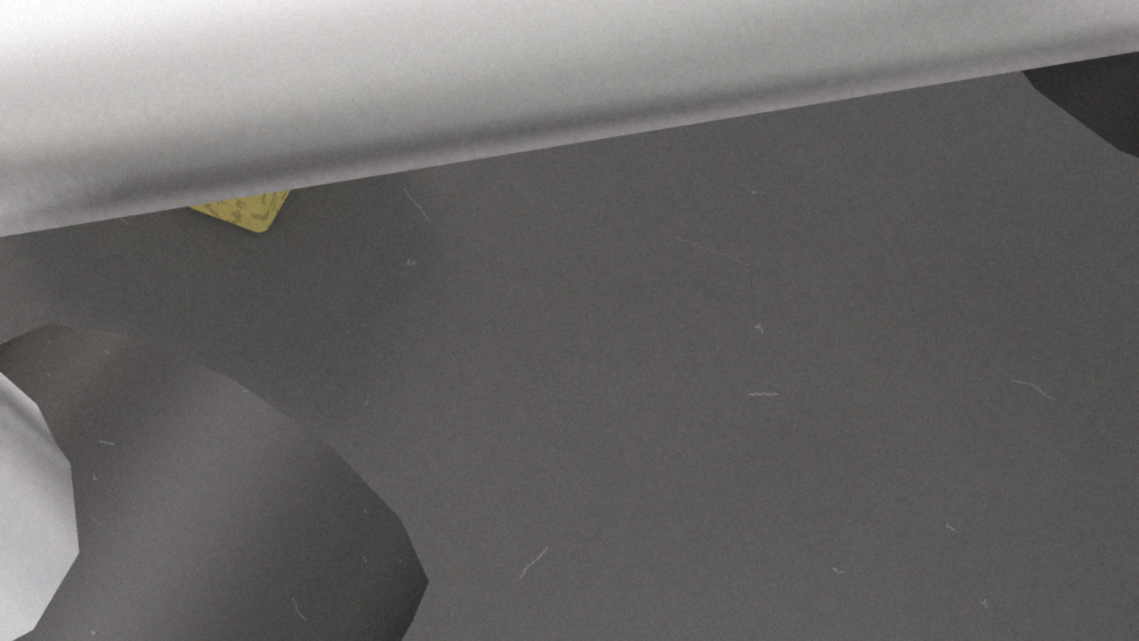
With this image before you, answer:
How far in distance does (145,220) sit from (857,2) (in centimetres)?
33.4

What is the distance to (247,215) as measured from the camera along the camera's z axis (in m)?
0.826

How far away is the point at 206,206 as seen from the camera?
0.831 meters

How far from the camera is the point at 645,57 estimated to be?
536 millimetres

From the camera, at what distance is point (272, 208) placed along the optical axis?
2.724ft

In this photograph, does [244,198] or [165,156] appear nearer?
[165,156]

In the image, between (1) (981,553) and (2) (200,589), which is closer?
(2) (200,589)

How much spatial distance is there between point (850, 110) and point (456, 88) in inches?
13.40

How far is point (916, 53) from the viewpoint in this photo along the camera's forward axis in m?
0.557

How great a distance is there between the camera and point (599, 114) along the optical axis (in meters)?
0.545

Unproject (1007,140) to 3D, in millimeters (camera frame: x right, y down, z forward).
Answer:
(116, -48, 849)

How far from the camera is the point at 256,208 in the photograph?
0.823 metres

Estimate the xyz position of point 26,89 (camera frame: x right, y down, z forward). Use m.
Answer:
(-0.085, -0.036, 0.502)

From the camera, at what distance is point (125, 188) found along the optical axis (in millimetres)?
521

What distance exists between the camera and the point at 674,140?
850 mm

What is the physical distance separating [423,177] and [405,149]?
30.7cm

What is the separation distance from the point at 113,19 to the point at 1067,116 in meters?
0.405

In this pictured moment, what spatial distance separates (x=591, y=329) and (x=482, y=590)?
7.9 centimetres

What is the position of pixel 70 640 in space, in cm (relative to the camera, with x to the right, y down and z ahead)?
(-8.2, 5.3, 52.9)

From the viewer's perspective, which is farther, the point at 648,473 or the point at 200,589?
the point at 648,473

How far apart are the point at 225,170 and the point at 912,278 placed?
0.334 metres
